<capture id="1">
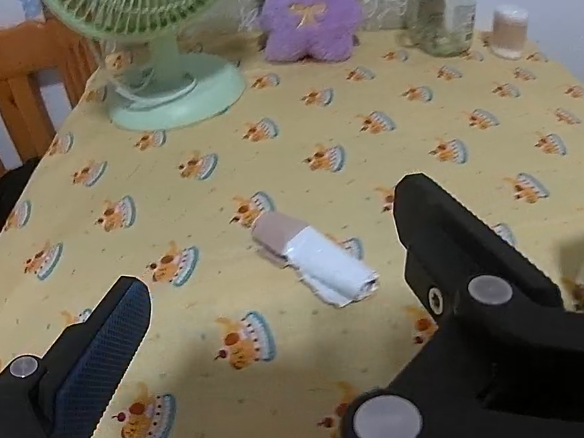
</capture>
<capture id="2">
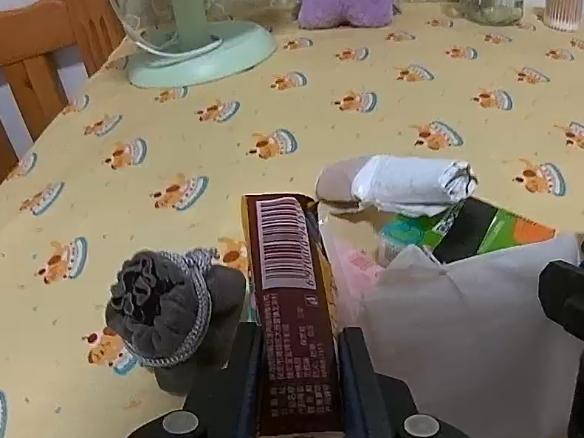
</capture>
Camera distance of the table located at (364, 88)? 0.383 m
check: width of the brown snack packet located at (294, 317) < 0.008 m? No
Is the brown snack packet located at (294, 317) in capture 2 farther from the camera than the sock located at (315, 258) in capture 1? No
